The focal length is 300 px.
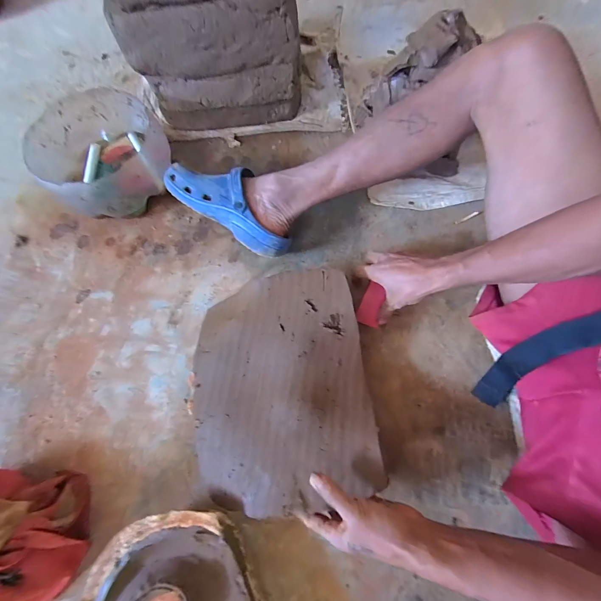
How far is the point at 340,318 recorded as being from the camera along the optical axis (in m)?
0.459

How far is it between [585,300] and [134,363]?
0.659 m

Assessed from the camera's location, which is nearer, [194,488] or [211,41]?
[194,488]

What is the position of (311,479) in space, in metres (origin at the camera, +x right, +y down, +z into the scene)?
(0.014, 0.215, 0.358)

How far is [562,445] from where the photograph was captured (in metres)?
0.345

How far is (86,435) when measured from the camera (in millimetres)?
480

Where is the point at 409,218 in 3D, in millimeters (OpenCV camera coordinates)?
(219, -163, 595)

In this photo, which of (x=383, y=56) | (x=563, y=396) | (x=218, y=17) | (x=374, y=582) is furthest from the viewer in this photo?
(x=383, y=56)

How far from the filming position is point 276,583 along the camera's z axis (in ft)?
1.308

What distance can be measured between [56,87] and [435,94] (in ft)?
3.030

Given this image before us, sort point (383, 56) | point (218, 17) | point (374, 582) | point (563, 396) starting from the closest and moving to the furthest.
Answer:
point (563, 396) < point (374, 582) < point (218, 17) < point (383, 56)

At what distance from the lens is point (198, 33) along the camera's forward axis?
0.491 m

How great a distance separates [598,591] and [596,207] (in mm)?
349

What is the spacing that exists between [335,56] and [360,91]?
0.122m

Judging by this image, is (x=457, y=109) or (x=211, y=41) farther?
(x=211, y=41)

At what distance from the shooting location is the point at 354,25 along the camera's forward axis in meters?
0.785

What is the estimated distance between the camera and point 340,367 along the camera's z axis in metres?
0.449

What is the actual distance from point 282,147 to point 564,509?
745 millimetres

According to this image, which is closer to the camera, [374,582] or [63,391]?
[374,582]

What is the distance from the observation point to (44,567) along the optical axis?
1.265 feet

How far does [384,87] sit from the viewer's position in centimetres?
62.7

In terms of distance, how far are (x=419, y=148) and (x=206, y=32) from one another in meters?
0.398

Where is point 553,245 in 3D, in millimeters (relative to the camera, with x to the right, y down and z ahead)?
(285, -61, 335)
